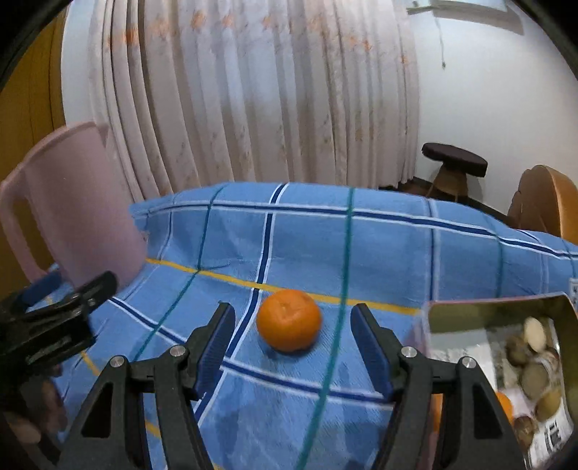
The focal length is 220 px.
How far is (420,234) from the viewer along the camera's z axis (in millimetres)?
172

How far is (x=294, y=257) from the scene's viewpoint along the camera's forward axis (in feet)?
0.673

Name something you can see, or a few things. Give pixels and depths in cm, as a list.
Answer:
- blue checked tablecloth [325, 246]: 19.7 cm
- mandarin [289, 320]: 14.3 cm

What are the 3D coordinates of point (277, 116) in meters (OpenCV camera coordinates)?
(-0.062, -0.625, 0.916)

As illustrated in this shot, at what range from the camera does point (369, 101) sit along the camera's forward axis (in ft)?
4.059

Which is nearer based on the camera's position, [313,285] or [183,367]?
[183,367]

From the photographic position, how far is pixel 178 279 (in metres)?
0.224

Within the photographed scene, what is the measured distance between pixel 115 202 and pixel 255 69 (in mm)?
940

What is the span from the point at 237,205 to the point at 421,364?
220 mm

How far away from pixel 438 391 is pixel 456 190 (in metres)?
1.950

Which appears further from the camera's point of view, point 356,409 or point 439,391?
point 356,409

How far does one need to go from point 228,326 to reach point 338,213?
0.140 m

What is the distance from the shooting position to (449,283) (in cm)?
15.6

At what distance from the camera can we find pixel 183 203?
265 mm

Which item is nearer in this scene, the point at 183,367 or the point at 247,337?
the point at 183,367

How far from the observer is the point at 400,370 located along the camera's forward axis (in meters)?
0.066

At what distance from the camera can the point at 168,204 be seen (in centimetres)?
28.1

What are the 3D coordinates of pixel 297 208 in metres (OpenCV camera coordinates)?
(0.006, -0.040, 0.214)
